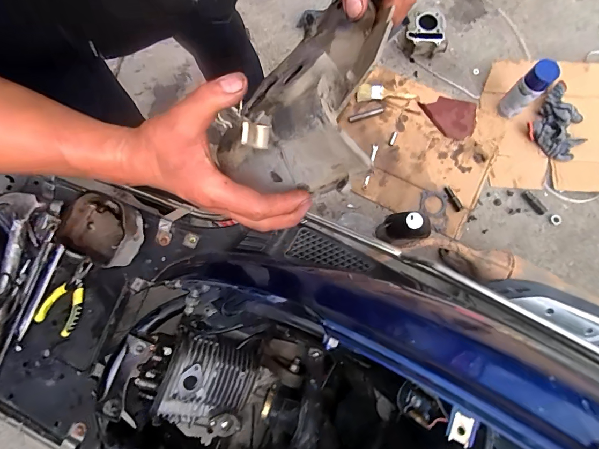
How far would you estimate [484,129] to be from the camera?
1.078m

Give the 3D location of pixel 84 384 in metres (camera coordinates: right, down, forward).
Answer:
(-0.378, 0.283, 0.681)

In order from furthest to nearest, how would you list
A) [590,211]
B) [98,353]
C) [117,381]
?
[590,211] > [98,353] > [117,381]

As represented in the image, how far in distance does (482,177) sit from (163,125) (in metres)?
1.011

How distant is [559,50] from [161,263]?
136.3 centimetres

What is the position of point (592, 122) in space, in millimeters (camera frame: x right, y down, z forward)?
(882, -308, 1042)

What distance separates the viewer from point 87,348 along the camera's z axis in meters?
0.693

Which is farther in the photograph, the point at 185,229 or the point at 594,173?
the point at 594,173

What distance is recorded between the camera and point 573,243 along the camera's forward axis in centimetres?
99.2

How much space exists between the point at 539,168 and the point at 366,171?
39.56 inches

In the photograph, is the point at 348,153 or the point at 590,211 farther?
the point at 590,211

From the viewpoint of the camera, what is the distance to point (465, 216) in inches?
40.60

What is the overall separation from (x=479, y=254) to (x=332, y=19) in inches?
27.92

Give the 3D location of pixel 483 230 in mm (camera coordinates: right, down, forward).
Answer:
(527, 15, 1018)

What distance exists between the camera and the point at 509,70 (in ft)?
3.830

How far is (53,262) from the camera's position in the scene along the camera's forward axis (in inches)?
28.75

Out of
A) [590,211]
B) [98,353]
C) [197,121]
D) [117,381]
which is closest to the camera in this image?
[197,121]

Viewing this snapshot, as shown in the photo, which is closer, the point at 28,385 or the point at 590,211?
the point at 28,385

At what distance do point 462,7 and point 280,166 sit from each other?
1248 mm

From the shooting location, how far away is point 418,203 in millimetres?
1056

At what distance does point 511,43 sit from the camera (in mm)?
1170

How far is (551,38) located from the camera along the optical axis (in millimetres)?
1154

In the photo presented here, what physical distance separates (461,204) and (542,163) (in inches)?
10.80
